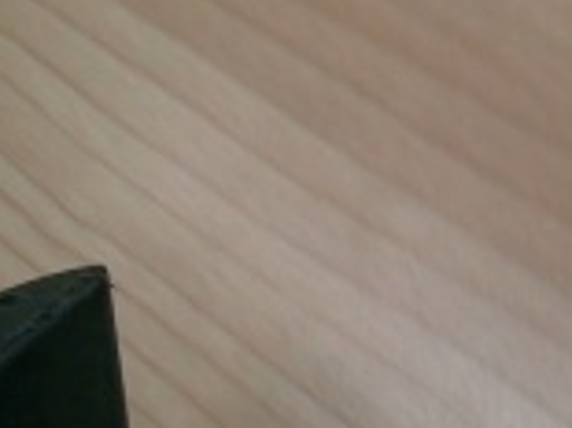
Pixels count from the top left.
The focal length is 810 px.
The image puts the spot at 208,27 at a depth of 149 millimetres.
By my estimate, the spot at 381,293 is 120 millimetres from the camera.
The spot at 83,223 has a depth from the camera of 132 millimetres.
